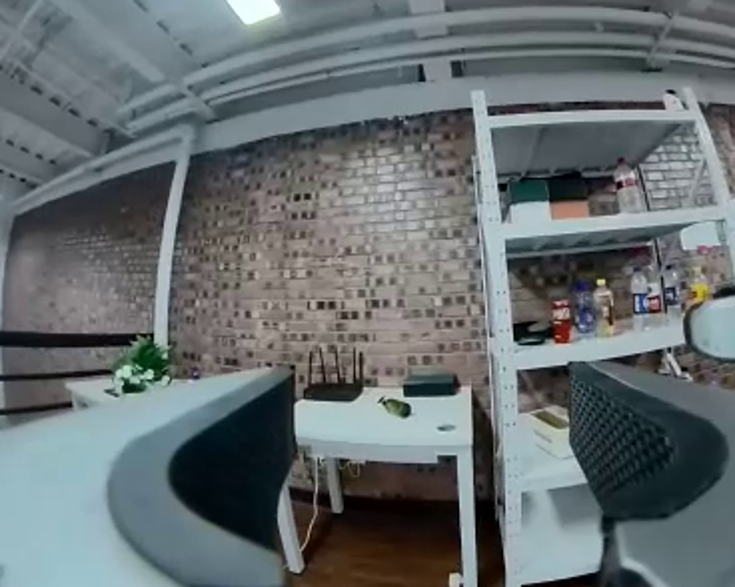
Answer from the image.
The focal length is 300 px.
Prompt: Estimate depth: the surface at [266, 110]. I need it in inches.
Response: About 79.0 inches from the camera.

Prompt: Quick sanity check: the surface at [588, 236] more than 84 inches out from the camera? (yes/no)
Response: no

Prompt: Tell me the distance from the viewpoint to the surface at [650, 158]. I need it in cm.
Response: About 114.6 centimetres from the camera.

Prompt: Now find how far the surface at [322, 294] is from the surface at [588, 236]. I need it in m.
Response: Estimated: 1.402 metres.

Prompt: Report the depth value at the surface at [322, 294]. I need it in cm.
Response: 178.7 centimetres, roughly.

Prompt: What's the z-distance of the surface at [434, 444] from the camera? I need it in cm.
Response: Looks like 98.0 centimetres.

